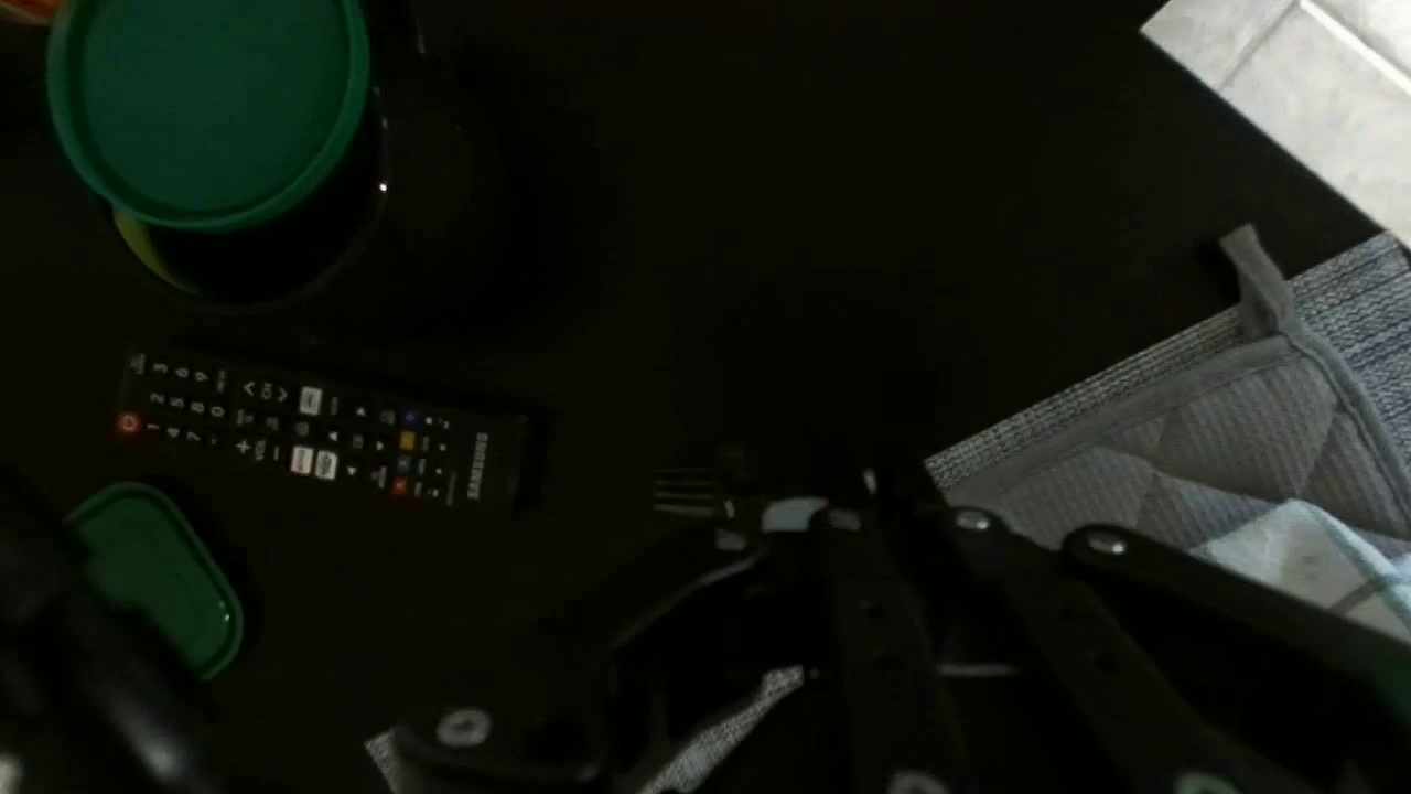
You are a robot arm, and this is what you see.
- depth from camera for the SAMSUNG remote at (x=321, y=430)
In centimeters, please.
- 31.3 cm
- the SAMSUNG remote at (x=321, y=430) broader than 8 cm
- No
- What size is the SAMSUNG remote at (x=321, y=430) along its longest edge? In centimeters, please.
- 16.5 cm
